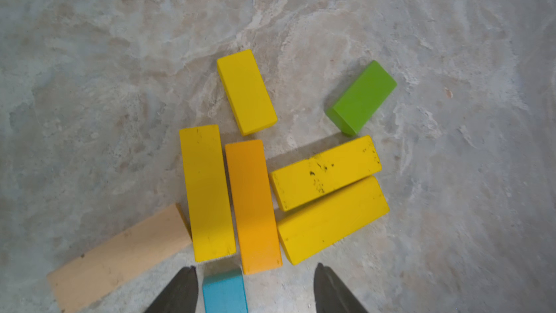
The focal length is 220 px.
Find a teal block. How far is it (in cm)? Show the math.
Location: (226, 304)
Opposite edges: (205, 309), (246, 302)
Size in pixels = √((246 - 205)² + (309 - 302)²) = 42 px
Actual size ≈ 2.9 cm
Depth = focal length · actual size / size in pixels = 220 · 2.9 / 42 = 15.2 cm
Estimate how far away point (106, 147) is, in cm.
17.2
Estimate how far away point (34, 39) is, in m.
0.174
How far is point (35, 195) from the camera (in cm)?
16.1
